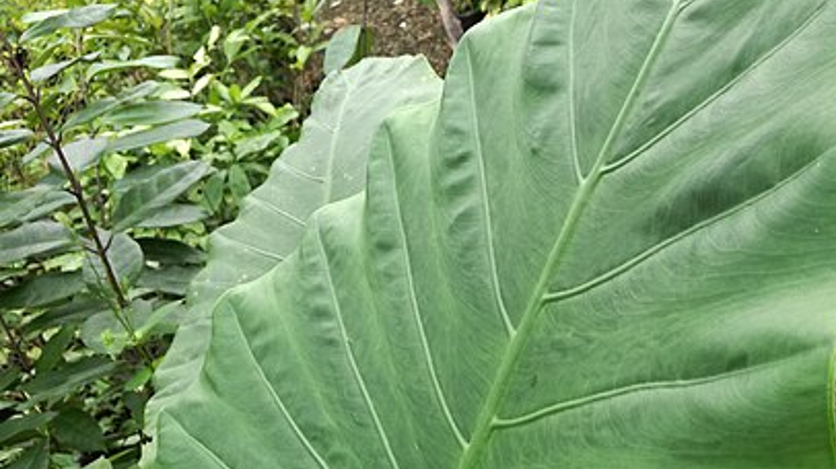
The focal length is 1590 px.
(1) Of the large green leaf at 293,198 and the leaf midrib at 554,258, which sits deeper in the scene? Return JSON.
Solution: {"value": "large green leaf"}
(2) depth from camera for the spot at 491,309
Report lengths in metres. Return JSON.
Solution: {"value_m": 1.15}
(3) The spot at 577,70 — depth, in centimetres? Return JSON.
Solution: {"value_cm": 113}
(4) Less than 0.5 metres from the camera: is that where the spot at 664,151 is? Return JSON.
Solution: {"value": false}
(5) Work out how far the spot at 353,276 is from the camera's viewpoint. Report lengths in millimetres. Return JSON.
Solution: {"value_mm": 1250}
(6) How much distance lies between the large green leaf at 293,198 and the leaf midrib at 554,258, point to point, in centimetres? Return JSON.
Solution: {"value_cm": 52}
